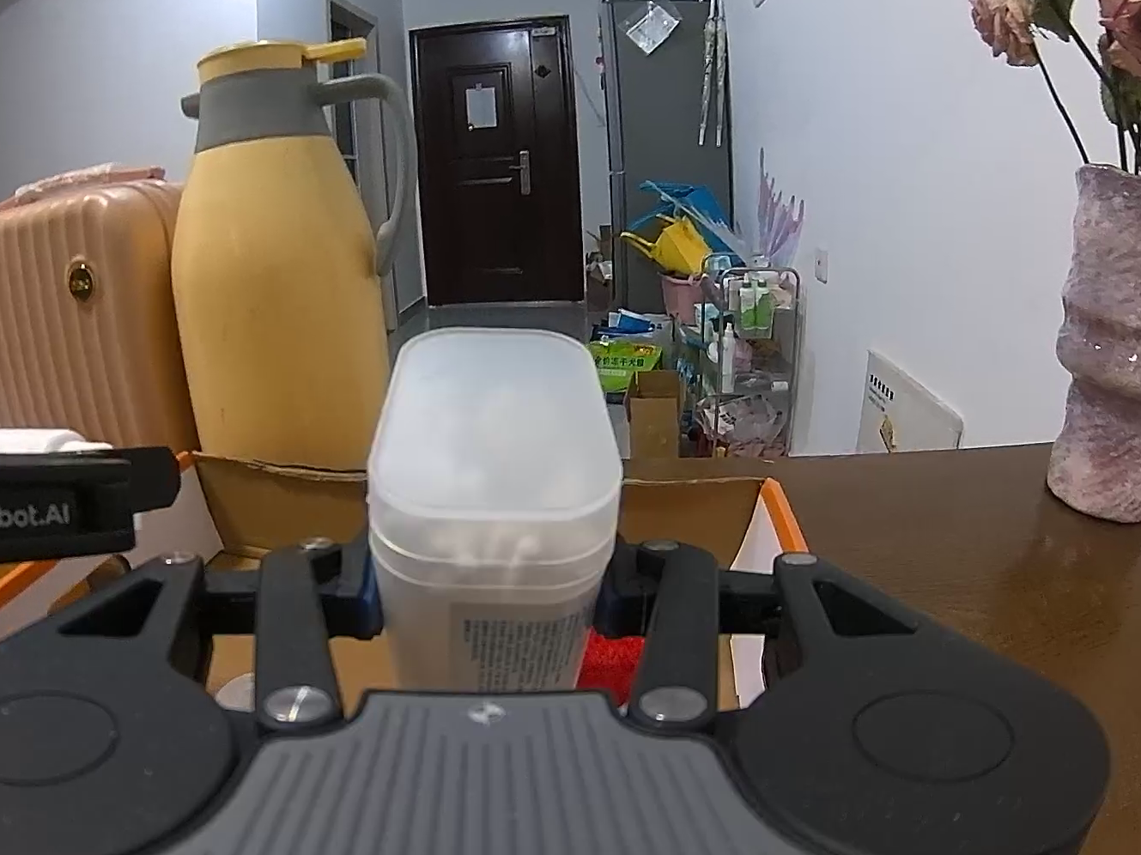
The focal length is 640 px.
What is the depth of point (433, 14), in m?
4.123
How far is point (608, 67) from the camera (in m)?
2.609
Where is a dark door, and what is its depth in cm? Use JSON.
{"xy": [500, 160], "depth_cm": 435.8}
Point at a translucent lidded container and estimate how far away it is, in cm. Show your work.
Pixel: (496, 486)
Opposite edges: (367, 509), (619, 509)
Span in the image = 619 - 367 = 252 px
Actual span ≈ 3.7 cm
Depth = focal length · actual span / span in the image = 640 · 3.7 / 252 = 9.4 cm
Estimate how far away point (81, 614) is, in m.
0.068
